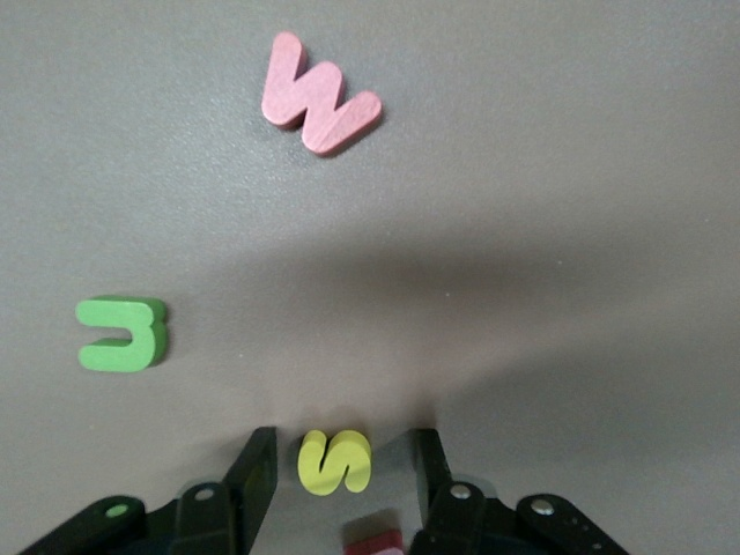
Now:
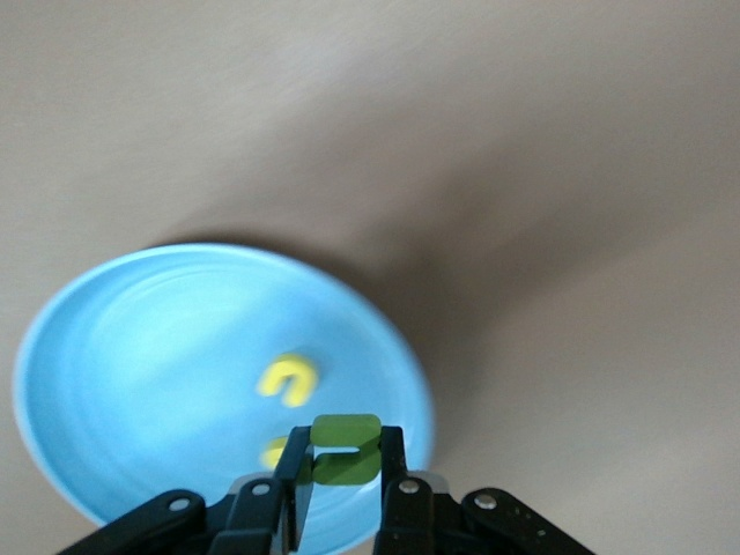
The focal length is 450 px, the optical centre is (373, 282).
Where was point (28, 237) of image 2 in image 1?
out of view
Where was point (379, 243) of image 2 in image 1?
out of view
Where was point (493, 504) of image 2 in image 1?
on the gripper
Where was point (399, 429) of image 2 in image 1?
on the gripper
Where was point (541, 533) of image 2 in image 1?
on the gripper
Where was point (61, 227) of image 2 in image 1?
out of view
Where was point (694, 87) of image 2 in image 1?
out of view
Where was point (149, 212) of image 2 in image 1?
out of view
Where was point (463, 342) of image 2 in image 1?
out of view
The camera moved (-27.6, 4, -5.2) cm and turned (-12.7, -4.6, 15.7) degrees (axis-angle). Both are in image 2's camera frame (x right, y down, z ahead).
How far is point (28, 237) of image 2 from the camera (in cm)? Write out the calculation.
Match in image 1: out of view, so can't triangulate
Depth ≈ 20.4 cm
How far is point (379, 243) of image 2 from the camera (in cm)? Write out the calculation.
Match in image 1: out of view, so can't triangulate
Depth ≈ 20.8 cm
